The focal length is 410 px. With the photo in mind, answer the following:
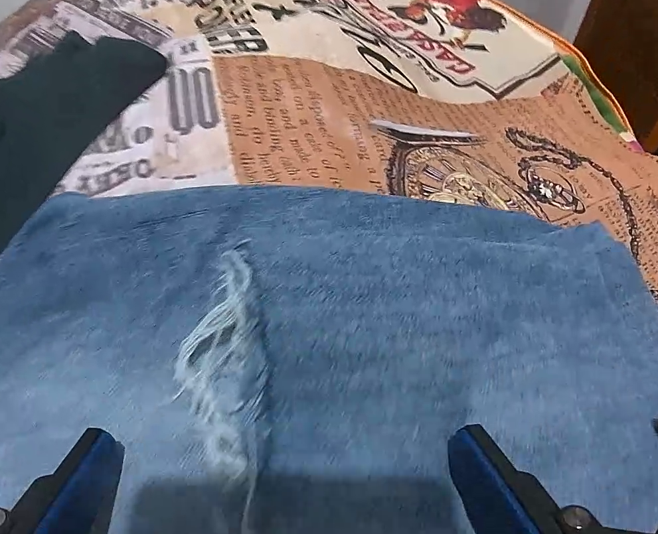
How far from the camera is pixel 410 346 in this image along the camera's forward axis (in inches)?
5.27

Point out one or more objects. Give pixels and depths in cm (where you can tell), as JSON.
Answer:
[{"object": "dark garment", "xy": [30, 122], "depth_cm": 29.2}, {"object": "newspaper-print cover", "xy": [414, 110], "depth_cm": 31.9}, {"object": "frayed rip", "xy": [224, 355]}]

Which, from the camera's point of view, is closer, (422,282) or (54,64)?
(422,282)

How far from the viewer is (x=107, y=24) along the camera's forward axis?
0.43 metres

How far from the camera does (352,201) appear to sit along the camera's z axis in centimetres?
19.2

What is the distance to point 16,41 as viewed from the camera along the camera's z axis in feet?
1.29

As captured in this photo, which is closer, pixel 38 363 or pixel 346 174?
pixel 38 363

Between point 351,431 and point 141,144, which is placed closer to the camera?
point 351,431

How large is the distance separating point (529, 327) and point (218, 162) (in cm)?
17.7

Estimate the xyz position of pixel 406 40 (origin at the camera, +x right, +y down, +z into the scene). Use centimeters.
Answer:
(9.4, -26.4, 41.6)

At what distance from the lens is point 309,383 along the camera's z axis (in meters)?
0.12

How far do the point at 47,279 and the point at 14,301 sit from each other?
19mm

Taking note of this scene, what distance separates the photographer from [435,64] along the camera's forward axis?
39.6 cm

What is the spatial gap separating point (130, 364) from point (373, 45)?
350mm

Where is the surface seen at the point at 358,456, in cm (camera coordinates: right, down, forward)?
(0.9, 5.2, 10.5)

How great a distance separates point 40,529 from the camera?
1.99 inches

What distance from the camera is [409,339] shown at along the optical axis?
13.6cm

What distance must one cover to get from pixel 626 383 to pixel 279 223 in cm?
17.2
